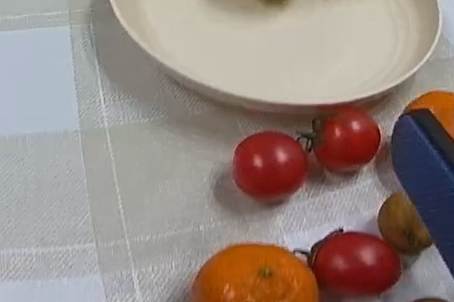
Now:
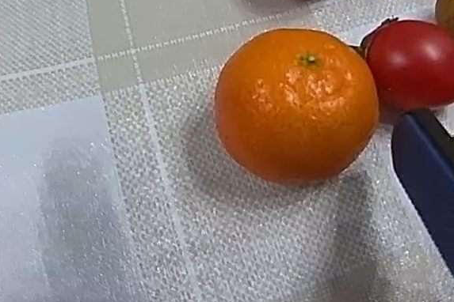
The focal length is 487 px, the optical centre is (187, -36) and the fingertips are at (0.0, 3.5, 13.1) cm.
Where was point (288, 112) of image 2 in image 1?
out of view
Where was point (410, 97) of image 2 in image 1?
[346, 291]
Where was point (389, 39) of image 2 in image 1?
[333, 247]
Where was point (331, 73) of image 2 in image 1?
[282, 281]
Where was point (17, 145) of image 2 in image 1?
out of view
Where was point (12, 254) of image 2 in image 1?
out of view
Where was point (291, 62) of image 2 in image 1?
[252, 273]
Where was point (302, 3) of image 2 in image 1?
[268, 207]
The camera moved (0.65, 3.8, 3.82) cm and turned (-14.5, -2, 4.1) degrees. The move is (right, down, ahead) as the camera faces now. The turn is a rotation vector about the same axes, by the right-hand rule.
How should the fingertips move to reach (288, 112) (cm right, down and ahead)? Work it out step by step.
In image 1: out of view, so can't triangulate
Estimated depth ≈ 10.7 cm
Right of the camera ≈ 2.3 cm
Down from the camera ≈ 3.4 cm
Offset = (right, down, depth) − fingertips = (2.3, 3.4, 10.7) − (0.0, 3.5, 13.1) = (2.3, -0.1, -2.4) cm
Between the fingers? maybe
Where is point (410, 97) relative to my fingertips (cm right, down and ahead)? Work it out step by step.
In image 1: (346, 291)
Lens distortion: too large to triangulate
Estimated depth ≈ 12.5 cm
Right of the camera ≈ 6.4 cm
Down from the camera ≈ 3.8 cm
Offset = (right, down, depth) − fingertips = (6.4, 3.8, 12.5) − (0.0, 3.5, 13.1) = (6.4, 0.3, -0.6) cm
Between the fingers? no
